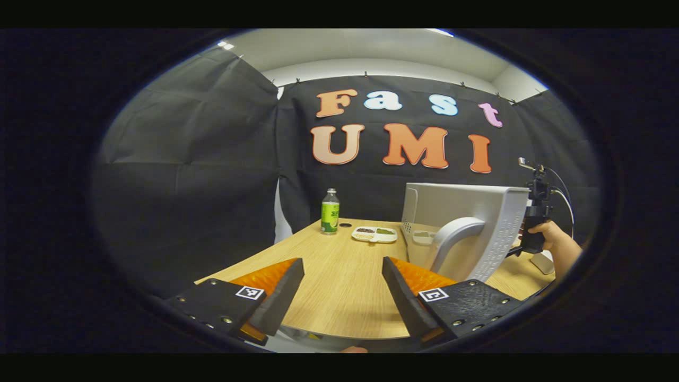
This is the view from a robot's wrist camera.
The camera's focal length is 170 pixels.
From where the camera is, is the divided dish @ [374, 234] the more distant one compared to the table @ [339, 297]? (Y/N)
Y.
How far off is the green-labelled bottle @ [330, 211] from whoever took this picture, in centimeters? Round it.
58
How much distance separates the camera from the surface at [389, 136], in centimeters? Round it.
92
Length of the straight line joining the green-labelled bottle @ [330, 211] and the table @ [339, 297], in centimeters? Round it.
36
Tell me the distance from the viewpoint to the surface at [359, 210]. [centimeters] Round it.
102
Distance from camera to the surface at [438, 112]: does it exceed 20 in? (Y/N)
Y.
